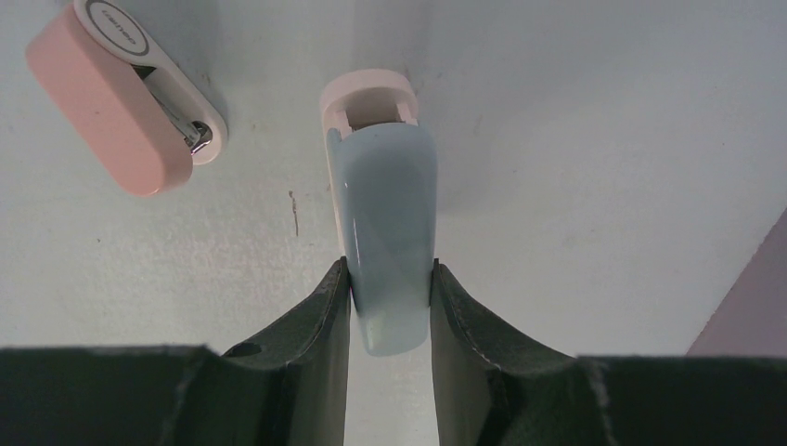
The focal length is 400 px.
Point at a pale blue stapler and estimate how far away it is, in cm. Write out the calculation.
Pixel: (383, 218)
Edges: (335, 218), (436, 204)
Apparent span = sqrt((436 - 335)^2 + (218 - 204)^2) = 102 px
Real span: about 2.9 cm
Depth = focal length * real span / apparent span = 400 * 2.9 / 102 = 11.4 cm
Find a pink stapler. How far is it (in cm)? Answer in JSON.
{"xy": [122, 101], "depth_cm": 12.7}
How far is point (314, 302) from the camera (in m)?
0.099
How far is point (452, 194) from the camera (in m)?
0.192
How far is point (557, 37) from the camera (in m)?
0.154
